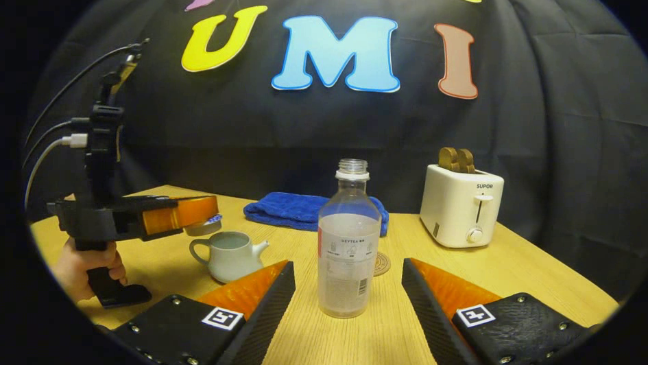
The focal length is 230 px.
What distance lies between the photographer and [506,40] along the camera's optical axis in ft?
1.38

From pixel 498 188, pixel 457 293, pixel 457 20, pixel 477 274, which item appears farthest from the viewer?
pixel 457 20

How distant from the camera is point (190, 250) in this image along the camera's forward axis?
259mm

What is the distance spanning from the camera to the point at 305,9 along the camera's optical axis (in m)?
0.52

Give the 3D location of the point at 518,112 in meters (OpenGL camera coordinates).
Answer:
(0.645, 0.257, -0.477)

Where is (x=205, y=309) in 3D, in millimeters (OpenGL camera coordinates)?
(-55, -64, -71)

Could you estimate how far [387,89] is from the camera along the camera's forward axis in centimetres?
54.4

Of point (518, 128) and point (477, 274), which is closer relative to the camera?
point (477, 274)

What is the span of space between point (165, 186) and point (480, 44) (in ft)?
4.33

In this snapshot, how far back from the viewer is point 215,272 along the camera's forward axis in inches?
9.67

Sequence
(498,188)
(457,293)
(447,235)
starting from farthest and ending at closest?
(447,235) > (498,188) > (457,293)

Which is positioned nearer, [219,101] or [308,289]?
[308,289]

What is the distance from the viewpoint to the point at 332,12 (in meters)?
0.52

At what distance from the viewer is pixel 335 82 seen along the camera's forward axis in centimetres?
55.8

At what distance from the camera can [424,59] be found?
51.4 cm

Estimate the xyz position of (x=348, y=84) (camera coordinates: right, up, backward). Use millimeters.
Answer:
(64, 314, -554)

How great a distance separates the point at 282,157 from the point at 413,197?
408 millimetres

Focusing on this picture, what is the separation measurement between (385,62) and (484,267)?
2.073 feet

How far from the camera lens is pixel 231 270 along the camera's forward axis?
9.61 inches

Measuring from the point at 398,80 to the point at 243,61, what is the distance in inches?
19.73

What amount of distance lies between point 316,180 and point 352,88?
315 mm

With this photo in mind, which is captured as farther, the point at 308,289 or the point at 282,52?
the point at 282,52

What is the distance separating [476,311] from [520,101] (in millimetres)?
818
